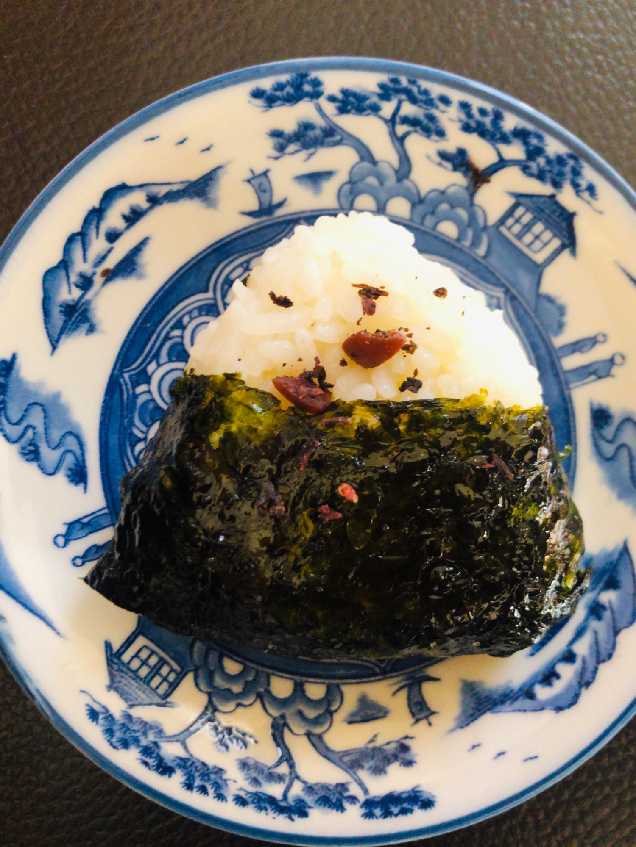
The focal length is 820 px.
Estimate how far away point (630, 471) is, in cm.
19.0
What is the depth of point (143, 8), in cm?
21.4
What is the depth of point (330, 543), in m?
0.15
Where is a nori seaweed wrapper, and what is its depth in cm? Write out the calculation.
Location: (364, 565)
Edge pixels: (119, 517), (581, 534)
Size in the image = √((581 - 119)² + (534 - 517)²) = 462 px
Real size ≈ 8.9 cm
Depth = focal length · real size / size in the image = 820 · 8.9 / 462 = 15.8 cm
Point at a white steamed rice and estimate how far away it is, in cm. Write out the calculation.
Location: (337, 311)
Edge pixels: (230, 298), (520, 346)
Size in the image = √((520 - 230)² + (346 - 298)²) = 294 px
Real size ≈ 6.2 cm
Depth = focal length · real size / size in the image = 820 · 6.2 / 294 = 17.3 cm
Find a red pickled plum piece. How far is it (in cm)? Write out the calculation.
Location: (373, 346)
Edge pixels: (345, 352), (406, 339)
Size in the image = √((406 - 345)² + (352 - 339)²) = 62 px
Real size ≈ 1.3 cm
Depth = focal length · real size / size in the image = 820 · 1.3 / 62 = 17.2 cm
